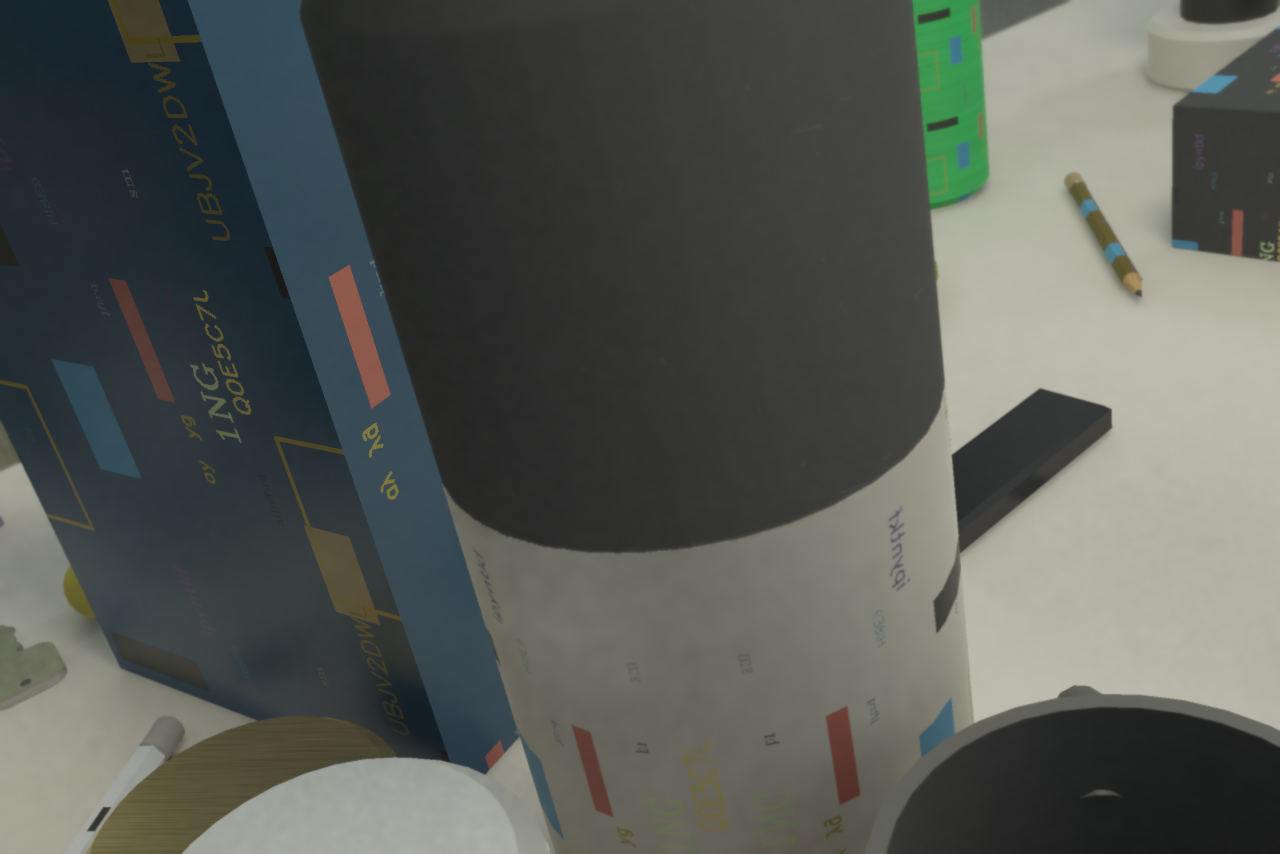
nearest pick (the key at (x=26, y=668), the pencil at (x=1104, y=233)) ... key
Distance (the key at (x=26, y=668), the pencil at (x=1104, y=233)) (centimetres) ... 47.9
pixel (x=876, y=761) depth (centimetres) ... 22.3
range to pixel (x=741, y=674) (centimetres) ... 20.6
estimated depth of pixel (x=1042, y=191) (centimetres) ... 68.3
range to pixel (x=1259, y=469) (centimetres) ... 44.6
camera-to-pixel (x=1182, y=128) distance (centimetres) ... 56.9
